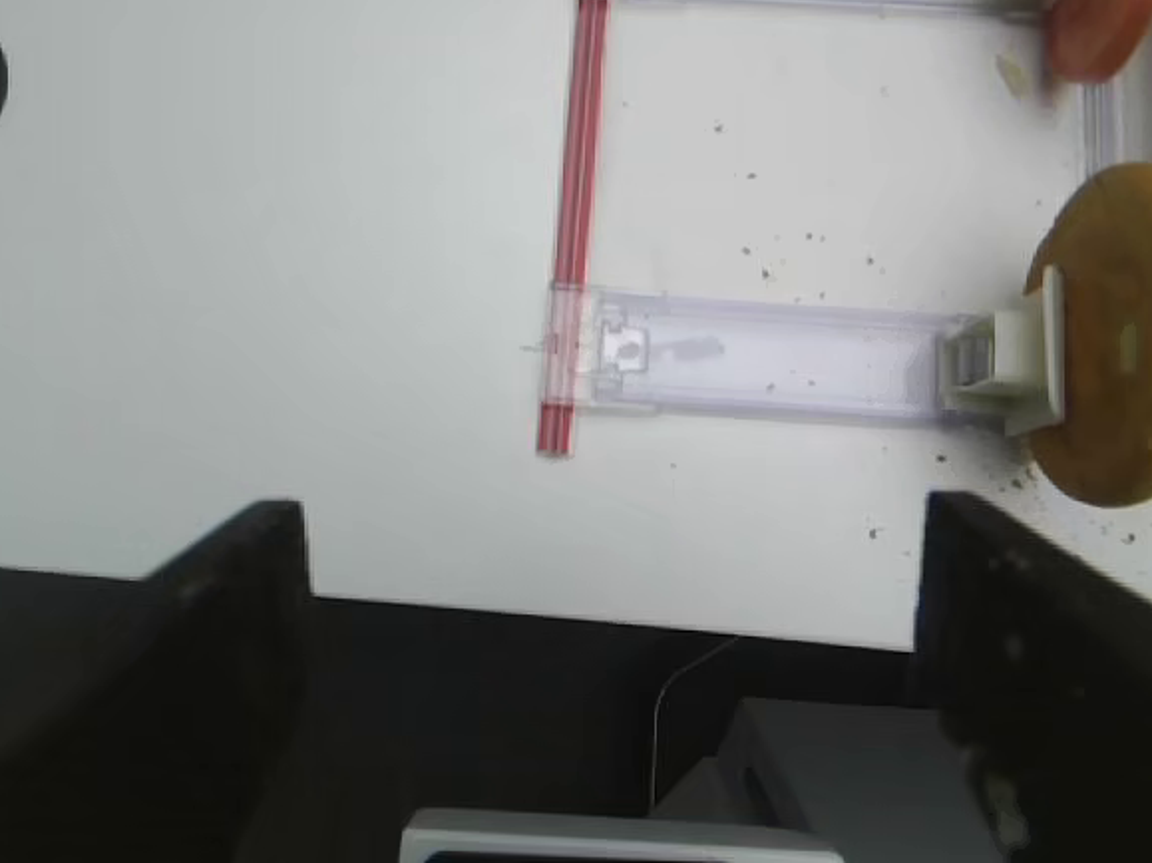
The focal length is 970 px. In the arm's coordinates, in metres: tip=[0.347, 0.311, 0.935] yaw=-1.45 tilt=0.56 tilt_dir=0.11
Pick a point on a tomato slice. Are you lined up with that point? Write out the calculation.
Tomato slice: at (1099, 18)
Going straight down, the gripper lands at: (606, 542)
Gap right in the image: about 0.140 m
Gap up in the image: about 0.144 m
Image right, in the arm's axes = (cos(yaw), sin(yaw)) = (cos(-1.45), sin(-1.45)) = (0.121, -0.993)
Image up, in the arm's axes = (-sin(yaw), cos(yaw)) = (0.993, 0.121)
Move = gap right * image right + gap up * image up = 0.140 * (0.121, -0.993) + 0.144 * (0.993, 0.121) = (0.160, -0.122) m
Goal = tip + move = (0.347, 0.311) + (0.160, -0.122) = (0.507, 0.189) m
Distance to move = sqrt(0.160^2 + (-0.122)^2) = 0.201 m
Lined up (within 0.02 m)? 0.201 >= 0.02, so no
